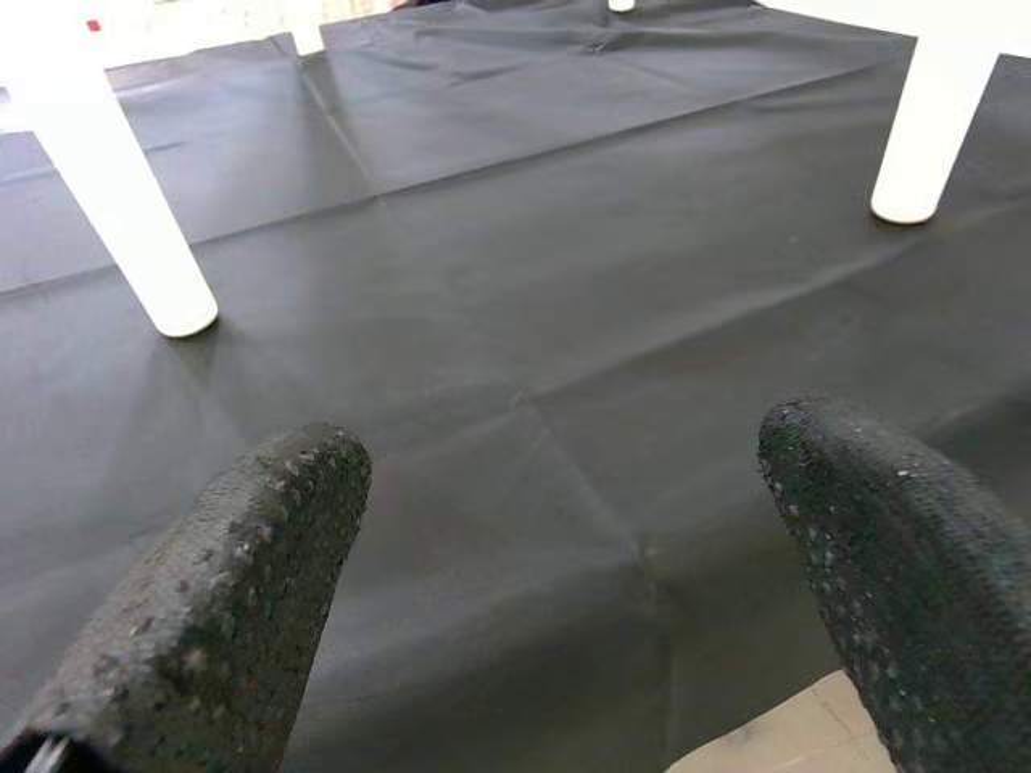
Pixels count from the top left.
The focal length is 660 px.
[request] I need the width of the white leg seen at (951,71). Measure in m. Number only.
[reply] 0.027
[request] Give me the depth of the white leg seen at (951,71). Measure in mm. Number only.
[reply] 256
